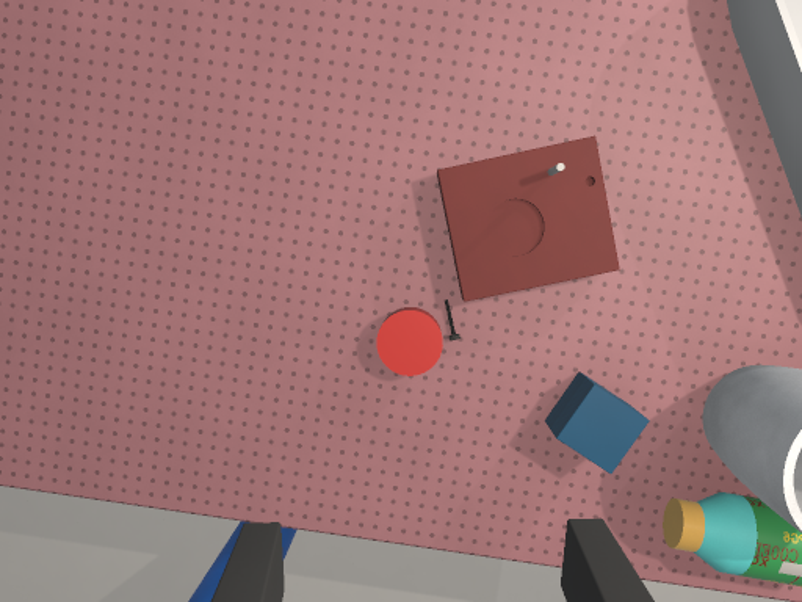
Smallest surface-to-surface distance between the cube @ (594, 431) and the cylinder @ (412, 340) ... 8 cm
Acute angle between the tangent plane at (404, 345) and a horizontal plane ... 0 degrees
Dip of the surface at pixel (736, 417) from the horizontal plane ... 87 degrees
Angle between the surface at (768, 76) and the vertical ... 0 degrees
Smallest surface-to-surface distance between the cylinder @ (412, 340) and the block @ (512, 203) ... 2 cm
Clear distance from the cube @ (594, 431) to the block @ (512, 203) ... 6 cm
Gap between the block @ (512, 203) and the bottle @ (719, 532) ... 15 cm
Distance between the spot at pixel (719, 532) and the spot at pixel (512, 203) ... 23 cm
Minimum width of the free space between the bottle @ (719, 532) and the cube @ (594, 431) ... 5 cm
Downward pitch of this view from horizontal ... 84 degrees
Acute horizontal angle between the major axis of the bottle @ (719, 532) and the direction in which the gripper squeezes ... 9 degrees
